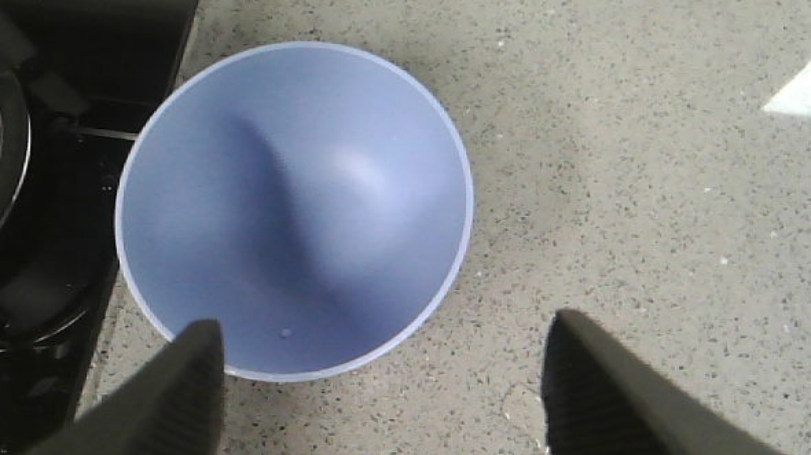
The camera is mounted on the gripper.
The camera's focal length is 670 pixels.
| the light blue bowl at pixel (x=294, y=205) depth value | 0.35 m |
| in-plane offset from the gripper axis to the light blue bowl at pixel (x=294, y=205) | Left by 0.05 m, then down by 0.06 m |
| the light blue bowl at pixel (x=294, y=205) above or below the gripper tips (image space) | Above |
